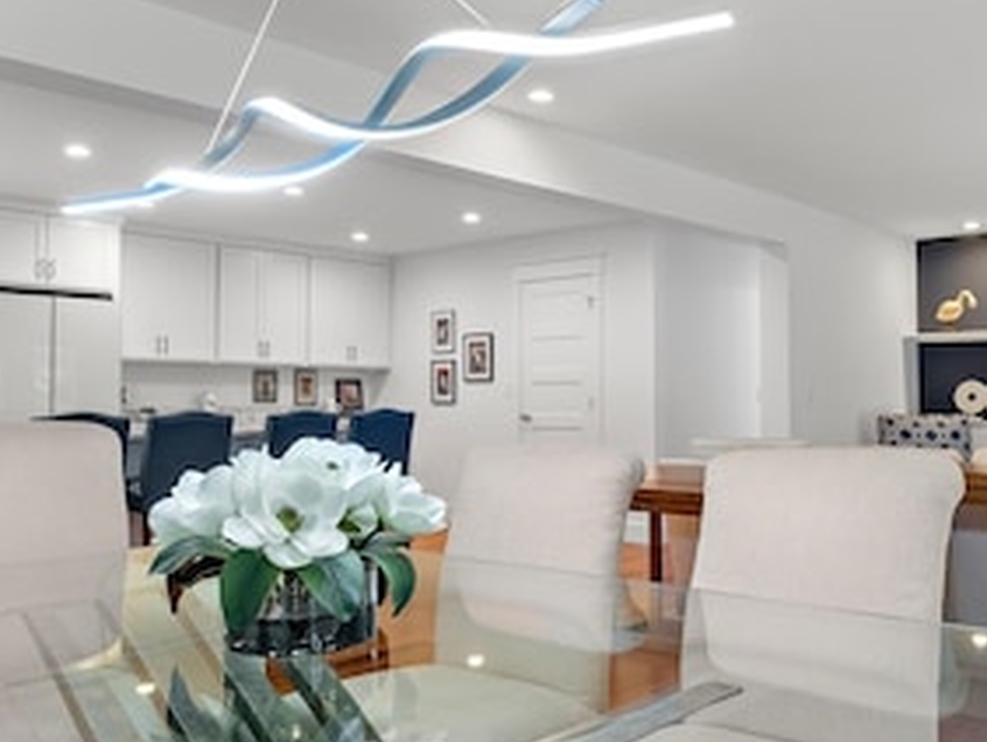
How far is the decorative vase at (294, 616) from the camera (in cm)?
159.6
